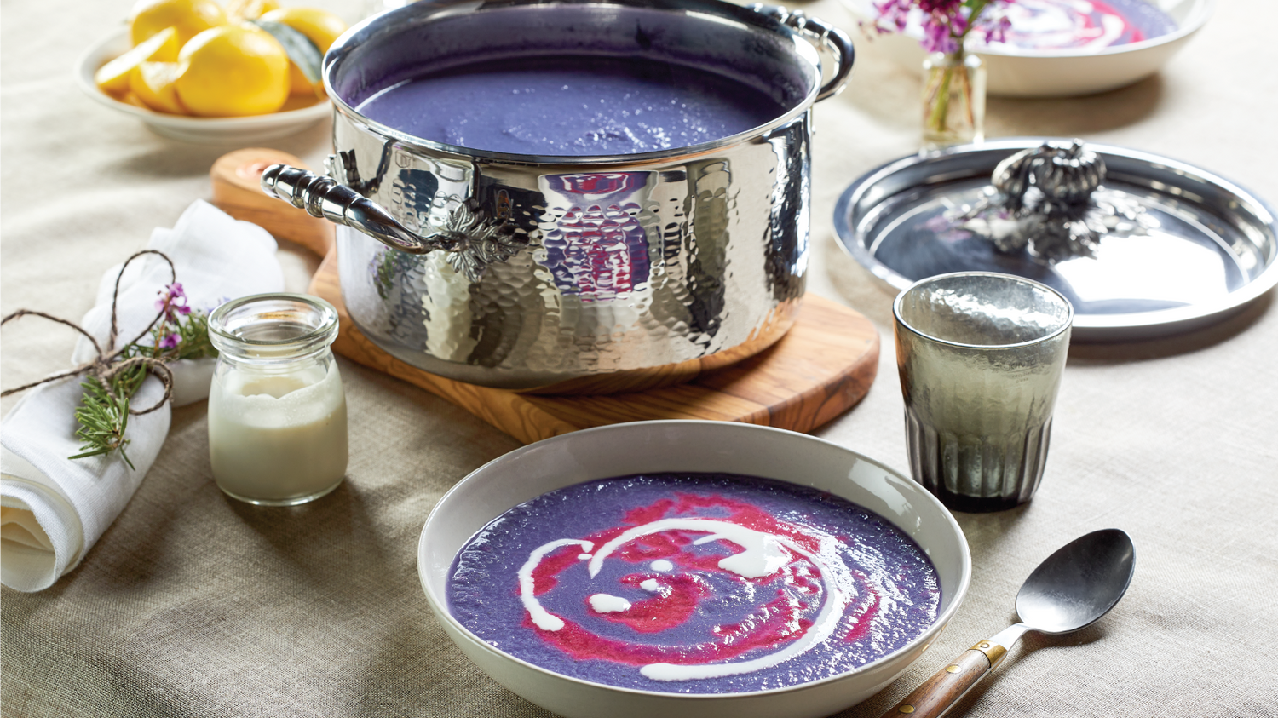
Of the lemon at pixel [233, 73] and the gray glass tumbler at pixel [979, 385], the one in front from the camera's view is the gray glass tumbler.
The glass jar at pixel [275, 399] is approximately 5.5 cm in width.
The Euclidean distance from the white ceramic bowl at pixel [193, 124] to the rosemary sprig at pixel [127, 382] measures 29.7 cm.
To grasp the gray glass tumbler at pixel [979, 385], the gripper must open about 6.3 cm.
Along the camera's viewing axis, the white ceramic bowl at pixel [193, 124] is 101.3 cm out.
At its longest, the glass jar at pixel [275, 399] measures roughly 8.6 cm.
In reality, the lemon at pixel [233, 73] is 6.2 cm wide.
